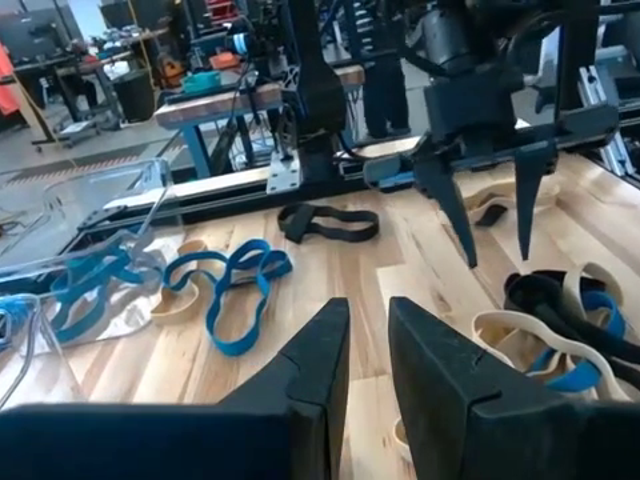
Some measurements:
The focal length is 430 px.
Prompt: How far into the scene is the point at (79,68), counting from the camera?
Response: Approx. 16.3ft.

Prompt: How far from the point at (454,251) is the point at (211,171)?
Response: Approx. 4.7ft.

Prompt: between the point at (46,43) and the point at (211,171) which is further from camera
Response: The point at (46,43).

Prompt: From the camera, how far is the point at (92,104)?
Response: Approx. 17.3ft.

Prompt: How far back from the lens is the point at (551,140)?
Response: Approx. 1.0ft.

